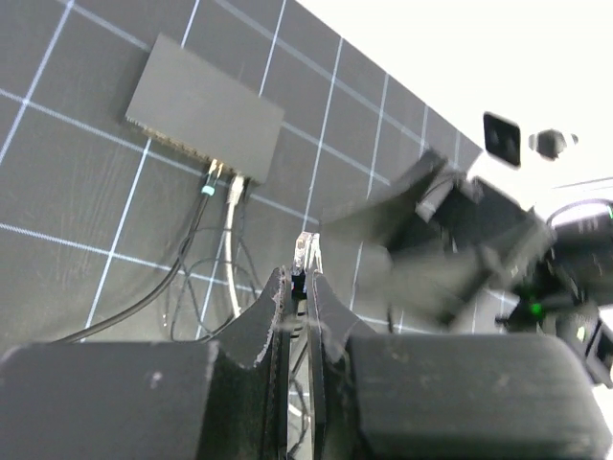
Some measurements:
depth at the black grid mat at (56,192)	329 mm
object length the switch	154 mm
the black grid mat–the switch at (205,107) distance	163 mm
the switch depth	396 mm
